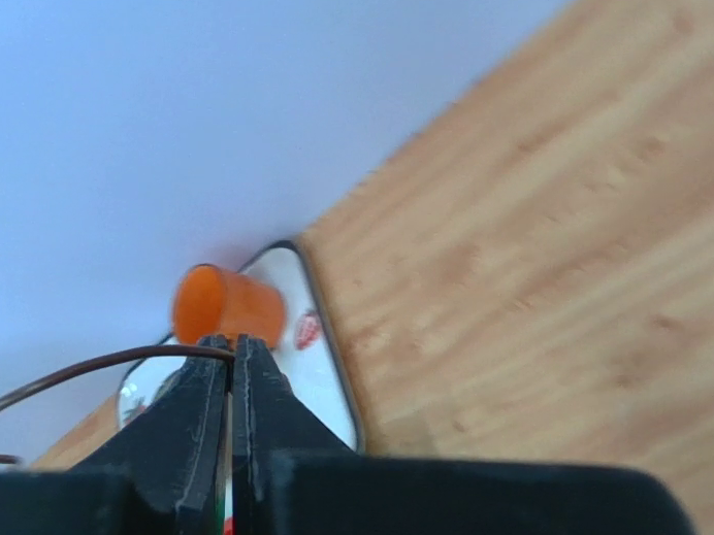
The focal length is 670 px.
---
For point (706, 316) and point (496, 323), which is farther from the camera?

Point (496, 323)

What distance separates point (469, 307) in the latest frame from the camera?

Approx. 21.9 inches

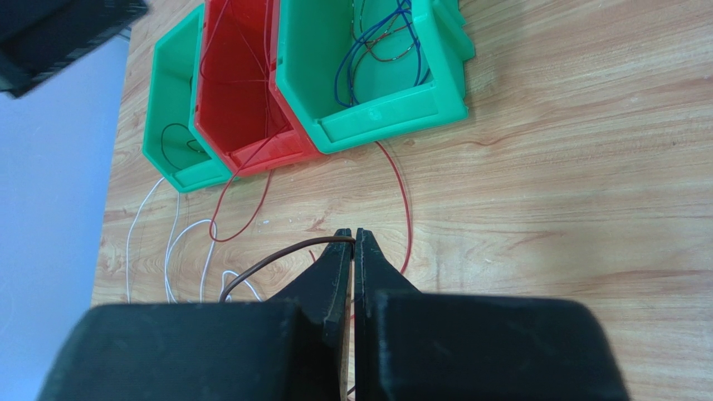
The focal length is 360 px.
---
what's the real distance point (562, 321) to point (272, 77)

Approx. 10.5 inches

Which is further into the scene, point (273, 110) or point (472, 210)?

Point (273, 110)

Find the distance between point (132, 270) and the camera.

Approx. 22.6 inches

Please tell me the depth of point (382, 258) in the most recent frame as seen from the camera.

Approx. 4.3 inches

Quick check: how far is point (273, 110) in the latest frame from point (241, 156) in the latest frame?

Approx. 3.0 inches

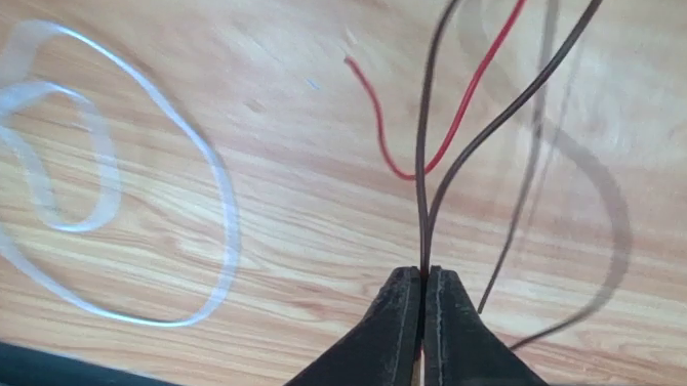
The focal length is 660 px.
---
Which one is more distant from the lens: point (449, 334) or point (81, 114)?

Point (81, 114)

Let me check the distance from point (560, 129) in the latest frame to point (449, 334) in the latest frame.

Approx. 7.6 inches

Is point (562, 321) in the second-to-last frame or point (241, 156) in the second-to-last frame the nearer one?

Point (562, 321) in the second-to-last frame

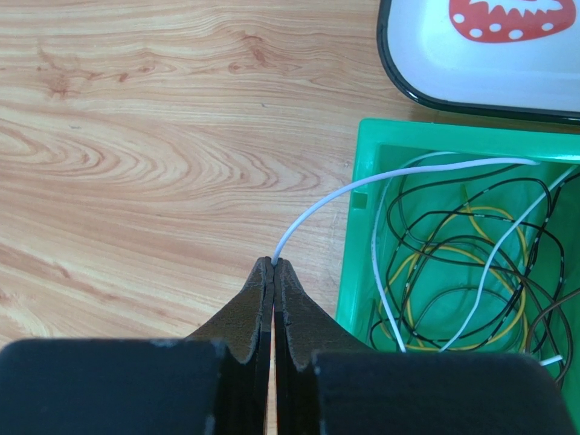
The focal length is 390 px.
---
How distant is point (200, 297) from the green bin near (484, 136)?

Approx. 9.2 inches

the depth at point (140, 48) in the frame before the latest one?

Approx. 11.6 inches

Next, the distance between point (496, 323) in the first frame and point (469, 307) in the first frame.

Approx. 1.0 inches

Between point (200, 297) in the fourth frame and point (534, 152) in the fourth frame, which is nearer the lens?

Point (534, 152) in the fourth frame

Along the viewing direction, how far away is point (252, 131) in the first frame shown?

Approx. 22.5 inches

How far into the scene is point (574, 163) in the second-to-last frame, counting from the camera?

Approx. 10.7 inches

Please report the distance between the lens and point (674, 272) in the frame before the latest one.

Approx. 10.9 inches

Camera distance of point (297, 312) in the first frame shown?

Approx. 26.4 inches

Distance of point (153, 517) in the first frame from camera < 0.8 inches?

No

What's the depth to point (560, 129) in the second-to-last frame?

Approx. 10.6 inches

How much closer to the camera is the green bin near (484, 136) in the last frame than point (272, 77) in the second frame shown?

4.4 inches

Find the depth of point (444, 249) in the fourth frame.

Approx. 9.4 inches

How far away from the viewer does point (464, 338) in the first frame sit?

Approx. 21.7 inches

